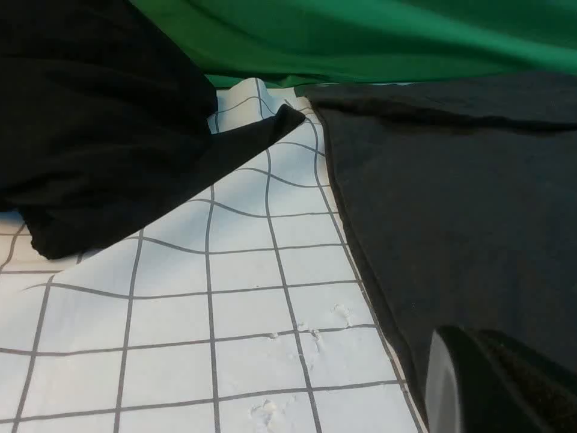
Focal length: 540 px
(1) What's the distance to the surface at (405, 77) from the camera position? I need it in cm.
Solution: It's about 64.7 cm away.
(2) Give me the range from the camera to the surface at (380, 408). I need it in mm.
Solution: 268 mm or so.
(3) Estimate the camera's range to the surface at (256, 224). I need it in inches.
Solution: It's 15.5 in away.
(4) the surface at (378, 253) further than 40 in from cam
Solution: nope
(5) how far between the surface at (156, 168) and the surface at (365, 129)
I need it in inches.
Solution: The distance is about 8.3 in.
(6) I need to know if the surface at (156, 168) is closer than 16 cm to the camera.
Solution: nope
